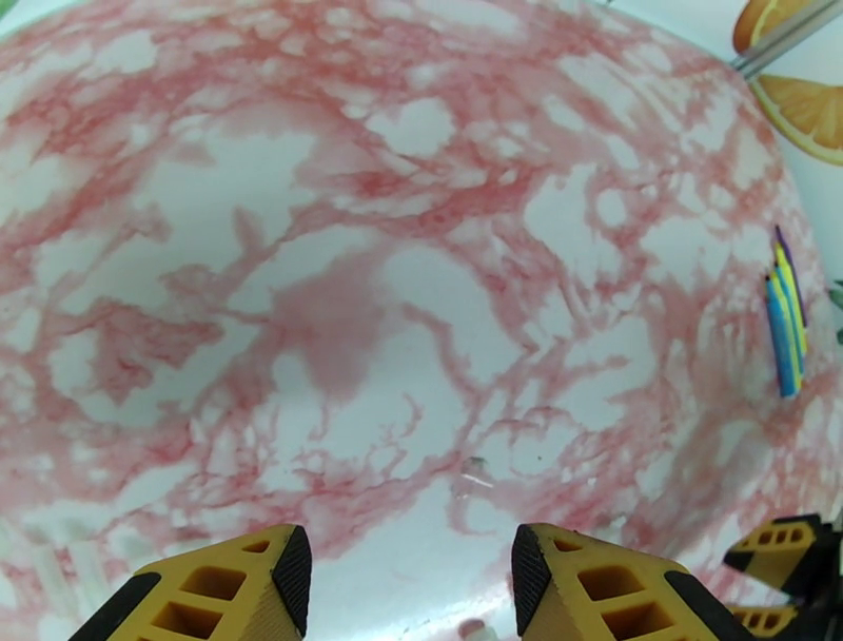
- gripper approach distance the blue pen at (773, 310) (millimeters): 221
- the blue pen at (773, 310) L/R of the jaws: right
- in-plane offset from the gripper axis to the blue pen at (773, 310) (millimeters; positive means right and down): (339, 44)
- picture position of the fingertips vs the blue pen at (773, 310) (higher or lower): lower
